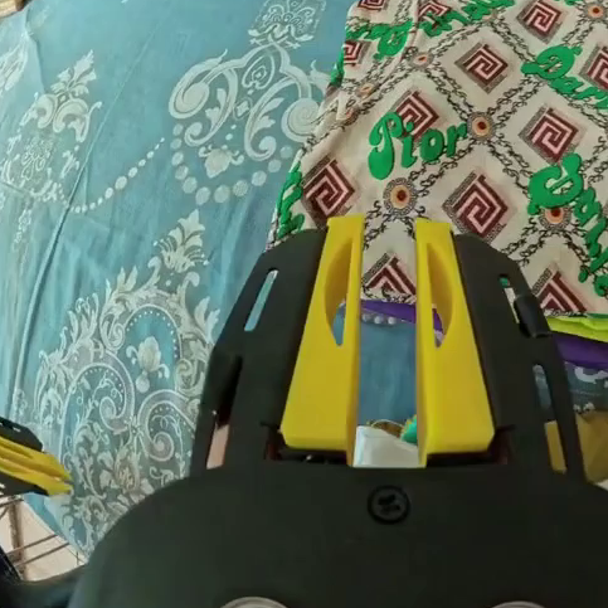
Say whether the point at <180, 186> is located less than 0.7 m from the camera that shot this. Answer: Yes.
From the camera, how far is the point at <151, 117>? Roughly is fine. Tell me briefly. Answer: 0.45 m or so.
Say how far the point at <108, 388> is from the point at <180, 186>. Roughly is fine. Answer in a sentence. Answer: My estimate is 0.27 m.
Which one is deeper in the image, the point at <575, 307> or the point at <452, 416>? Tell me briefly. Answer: Probably the point at <575, 307>.
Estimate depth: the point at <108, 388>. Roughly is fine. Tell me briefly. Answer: 0.42 m from the camera.
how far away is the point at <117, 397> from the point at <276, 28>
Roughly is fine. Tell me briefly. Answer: Just about 0.54 m.
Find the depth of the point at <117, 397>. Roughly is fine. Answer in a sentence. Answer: It's roughly 0.41 m from the lens.
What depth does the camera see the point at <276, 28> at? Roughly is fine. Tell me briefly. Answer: Looks like 0.42 m.
